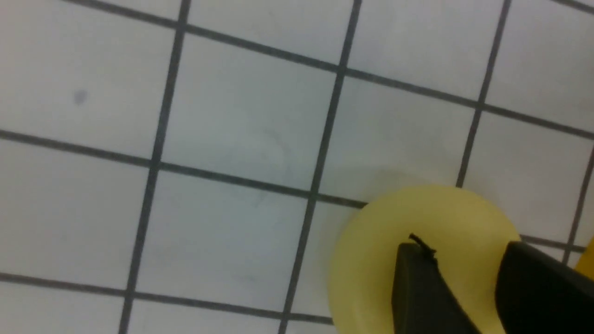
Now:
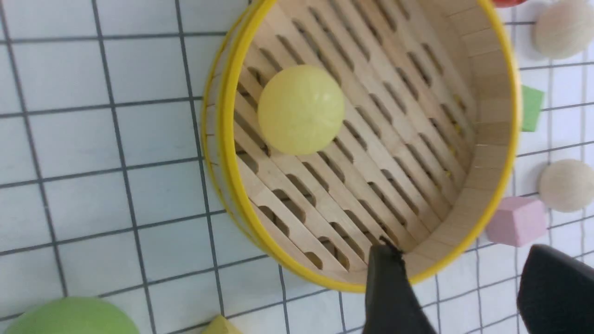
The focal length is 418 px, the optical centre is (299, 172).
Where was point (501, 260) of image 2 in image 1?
out of view
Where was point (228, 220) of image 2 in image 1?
out of view
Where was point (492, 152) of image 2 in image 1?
out of view
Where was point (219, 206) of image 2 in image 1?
out of view
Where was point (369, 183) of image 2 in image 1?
out of view
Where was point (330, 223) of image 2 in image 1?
out of view
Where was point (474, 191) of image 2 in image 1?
out of view
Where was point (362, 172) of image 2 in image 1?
out of view
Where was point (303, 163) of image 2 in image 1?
out of view
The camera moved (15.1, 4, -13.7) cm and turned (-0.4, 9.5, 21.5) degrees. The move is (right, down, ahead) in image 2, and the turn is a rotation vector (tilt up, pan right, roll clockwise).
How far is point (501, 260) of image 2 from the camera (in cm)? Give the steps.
Match in image 1: out of view, so can't triangulate
Depth ≈ 43.3 cm
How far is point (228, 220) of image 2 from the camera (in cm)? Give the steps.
Match in image 1: out of view, so can't triangulate
Depth ≈ 32.3 cm
